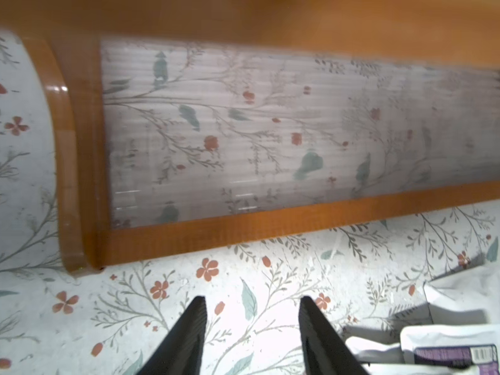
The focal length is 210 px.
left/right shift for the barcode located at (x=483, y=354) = Right 21.7 cm.
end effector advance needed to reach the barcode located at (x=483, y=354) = 4.6 cm.
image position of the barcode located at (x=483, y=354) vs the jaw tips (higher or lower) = Lower.
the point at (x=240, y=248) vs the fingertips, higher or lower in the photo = Higher.
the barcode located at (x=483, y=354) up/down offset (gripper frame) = Down 13.0 cm.
